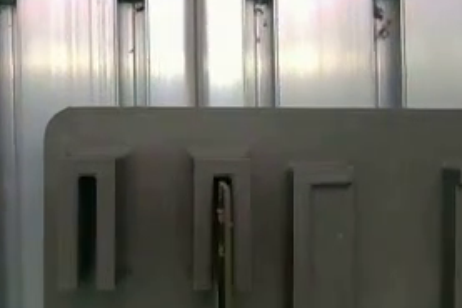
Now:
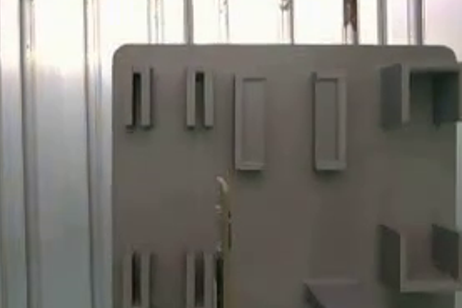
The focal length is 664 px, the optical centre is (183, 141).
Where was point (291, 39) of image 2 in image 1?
[395, 94]
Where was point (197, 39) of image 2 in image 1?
[213, 95]
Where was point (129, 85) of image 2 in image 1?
[72, 196]
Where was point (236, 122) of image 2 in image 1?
[294, 271]
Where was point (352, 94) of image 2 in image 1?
out of view
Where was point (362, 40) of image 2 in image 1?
out of view
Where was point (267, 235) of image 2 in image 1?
out of view
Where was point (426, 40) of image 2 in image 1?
out of view
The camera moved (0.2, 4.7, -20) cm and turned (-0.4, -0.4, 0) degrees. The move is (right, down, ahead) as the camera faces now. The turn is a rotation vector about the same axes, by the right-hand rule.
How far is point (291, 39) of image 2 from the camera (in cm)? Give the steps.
Same point in image 1: (395, 94)
Lens distortion: small
With the camera's turn undone = (395, 94) rotated by (0.4, 0.4, 0) degrees = (400, 89)
Shift in x = 400 - 291 = 109 px
Pixels from centre = 400 - 183 = 217 px
Depth = (focal length * move right - pixels from centre * move ahead) / shift = (664 * 0.2 - 217 * (-20)) / 109 = (132.8 - (-4340)) / 109 = 4472.8 / 109 = 41.0 cm
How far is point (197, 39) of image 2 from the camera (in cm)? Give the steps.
Same point in image 1: (213, 95)
Lens distortion: small
With the camera's turn undone = (213, 95) rotated by (0.4, 0.4, 0) degrees = (218, 90)
Shift in y = 90 - 39 = 51 px
Pixels from centre = 90 - 141 = -51 px
Depth = (focal length * move down - pixels from centre * move ahead) / shift = (664 * 4.7 - (-51) * (-20)) / 51 = (3120.8 - 1020) / 51 = 2100.8 / 51 = 41.2 cm
